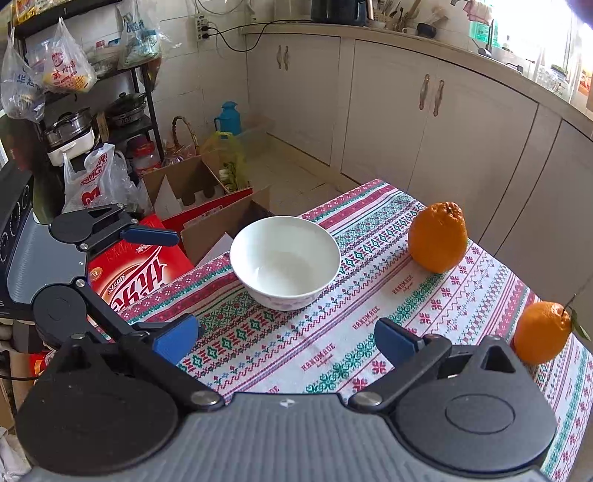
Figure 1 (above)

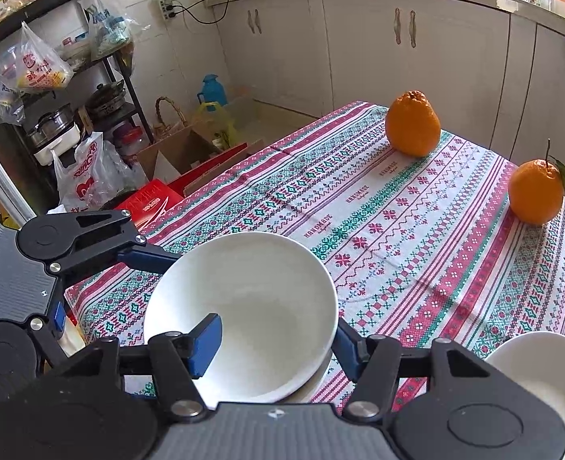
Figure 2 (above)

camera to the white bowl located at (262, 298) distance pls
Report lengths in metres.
~0.173 m
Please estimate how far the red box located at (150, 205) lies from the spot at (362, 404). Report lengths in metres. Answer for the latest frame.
~0.677 m
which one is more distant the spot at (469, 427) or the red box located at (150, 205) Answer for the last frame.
the red box located at (150, 205)
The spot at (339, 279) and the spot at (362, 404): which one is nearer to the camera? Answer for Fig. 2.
the spot at (362, 404)
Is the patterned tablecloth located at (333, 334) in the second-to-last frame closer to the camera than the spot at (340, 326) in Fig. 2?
no
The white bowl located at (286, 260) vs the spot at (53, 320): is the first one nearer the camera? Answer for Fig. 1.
no
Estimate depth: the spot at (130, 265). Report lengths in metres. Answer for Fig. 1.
~0.516 m
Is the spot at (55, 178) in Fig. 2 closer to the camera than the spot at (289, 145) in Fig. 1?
yes
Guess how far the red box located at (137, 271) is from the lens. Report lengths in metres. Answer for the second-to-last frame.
~0.504 m
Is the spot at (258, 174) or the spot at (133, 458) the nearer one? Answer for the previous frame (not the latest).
the spot at (133, 458)
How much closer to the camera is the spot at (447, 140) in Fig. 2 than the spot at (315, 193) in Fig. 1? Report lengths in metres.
0.983 m
